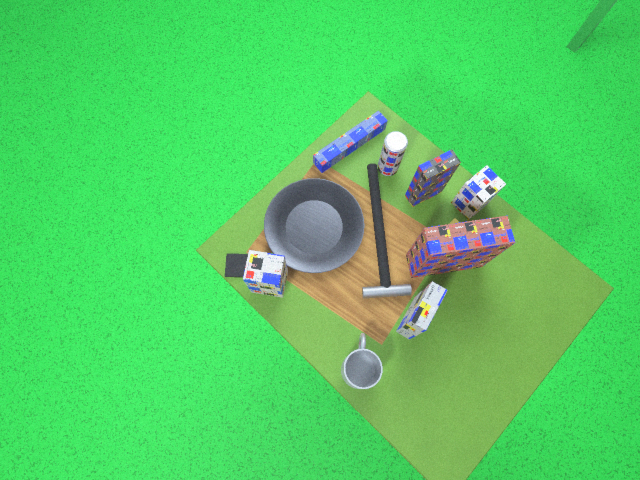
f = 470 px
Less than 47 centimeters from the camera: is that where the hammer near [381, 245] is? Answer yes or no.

no

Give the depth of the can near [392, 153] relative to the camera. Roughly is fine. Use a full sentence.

From the look of it, the can near [392, 153] is 106 centimeters from the camera.

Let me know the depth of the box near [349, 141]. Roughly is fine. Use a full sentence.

Relative to the camera, the box near [349, 141] sits at a depth of 115 centimeters.

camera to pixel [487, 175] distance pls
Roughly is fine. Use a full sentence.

The photo places pixel [487, 175] at a depth of 105 centimeters.

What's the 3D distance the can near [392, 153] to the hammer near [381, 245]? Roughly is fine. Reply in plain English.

Straight-line distance, the can near [392, 153] to the hammer near [381, 245]: 21 centimeters.

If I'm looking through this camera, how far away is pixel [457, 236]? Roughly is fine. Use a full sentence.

The range from the camera to pixel [457, 236] is 92 centimeters.

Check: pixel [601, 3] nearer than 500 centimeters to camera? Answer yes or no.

yes

